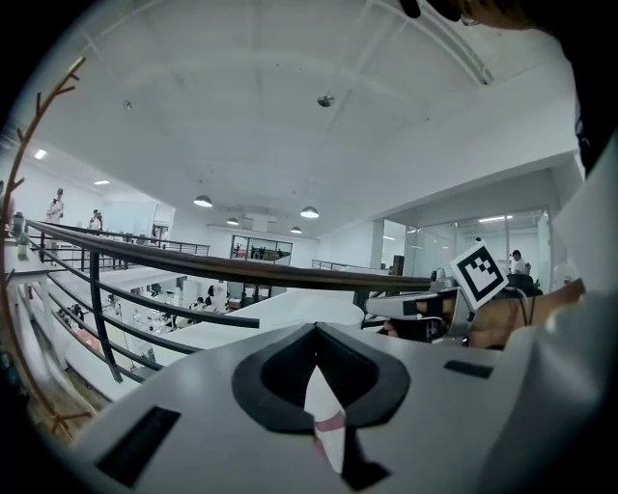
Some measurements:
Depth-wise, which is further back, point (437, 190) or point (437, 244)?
point (437, 244)
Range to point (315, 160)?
3.36 m
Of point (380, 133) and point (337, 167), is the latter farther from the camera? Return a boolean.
true
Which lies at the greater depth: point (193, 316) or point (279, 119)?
point (279, 119)
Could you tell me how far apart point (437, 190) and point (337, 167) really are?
2.59 m
